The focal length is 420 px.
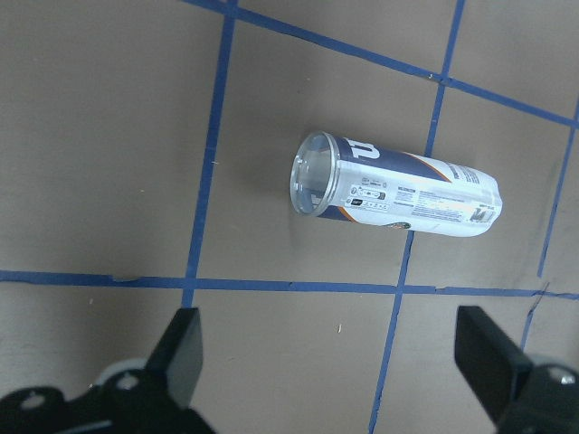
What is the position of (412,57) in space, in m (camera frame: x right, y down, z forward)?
(0.121, -0.165, 0.441)

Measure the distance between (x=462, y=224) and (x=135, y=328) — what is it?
0.327 m

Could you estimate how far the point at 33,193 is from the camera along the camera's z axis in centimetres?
31.6

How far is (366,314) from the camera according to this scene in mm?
469

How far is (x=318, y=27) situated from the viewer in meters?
0.392

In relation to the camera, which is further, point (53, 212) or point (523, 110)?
point (523, 110)

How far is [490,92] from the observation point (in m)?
0.496

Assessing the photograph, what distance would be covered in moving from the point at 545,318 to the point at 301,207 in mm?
448

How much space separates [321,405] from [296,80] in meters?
0.341

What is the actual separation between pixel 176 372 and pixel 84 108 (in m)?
0.272

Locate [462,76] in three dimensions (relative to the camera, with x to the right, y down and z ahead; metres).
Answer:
(0.186, -0.156, 0.474)

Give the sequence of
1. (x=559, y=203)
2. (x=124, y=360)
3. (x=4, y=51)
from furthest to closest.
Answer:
(x=559, y=203) → (x=124, y=360) → (x=4, y=51)

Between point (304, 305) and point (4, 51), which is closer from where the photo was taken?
point (4, 51)

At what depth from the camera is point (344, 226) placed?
43.9 cm

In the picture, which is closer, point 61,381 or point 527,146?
point 61,381

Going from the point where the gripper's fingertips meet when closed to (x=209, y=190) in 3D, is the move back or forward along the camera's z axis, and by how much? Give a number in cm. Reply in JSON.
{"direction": "forward", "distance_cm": 21.3}

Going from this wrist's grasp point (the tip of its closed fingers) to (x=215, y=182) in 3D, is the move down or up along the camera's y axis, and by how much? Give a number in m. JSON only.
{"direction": "up", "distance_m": 0.068}

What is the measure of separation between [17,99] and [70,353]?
0.660 feet

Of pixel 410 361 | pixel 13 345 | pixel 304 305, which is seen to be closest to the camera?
pixel 13 345

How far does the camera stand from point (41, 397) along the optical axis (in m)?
0.094

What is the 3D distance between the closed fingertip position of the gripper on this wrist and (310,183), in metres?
0.231

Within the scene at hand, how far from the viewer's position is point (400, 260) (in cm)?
47.8

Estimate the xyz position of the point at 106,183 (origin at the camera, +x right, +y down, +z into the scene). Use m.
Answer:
(-0.152, -0.025, 0.336)

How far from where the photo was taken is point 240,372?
0.413 m

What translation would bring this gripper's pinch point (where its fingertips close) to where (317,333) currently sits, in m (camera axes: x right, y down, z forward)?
(0.011, 0.085, 0.286)

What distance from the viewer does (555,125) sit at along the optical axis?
21.82 inches

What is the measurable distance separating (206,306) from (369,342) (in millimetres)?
197
